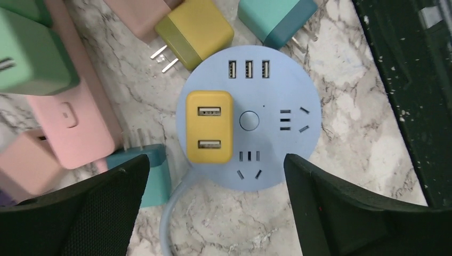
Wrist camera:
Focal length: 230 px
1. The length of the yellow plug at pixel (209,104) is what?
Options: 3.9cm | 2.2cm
3.9cm
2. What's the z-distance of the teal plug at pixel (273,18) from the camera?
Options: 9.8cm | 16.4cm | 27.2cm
16.4cm
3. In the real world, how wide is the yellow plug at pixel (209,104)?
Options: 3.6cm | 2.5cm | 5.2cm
2.5cm
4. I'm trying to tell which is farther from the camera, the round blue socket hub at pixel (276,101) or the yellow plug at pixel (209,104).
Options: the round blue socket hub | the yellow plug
the round blue socket hub
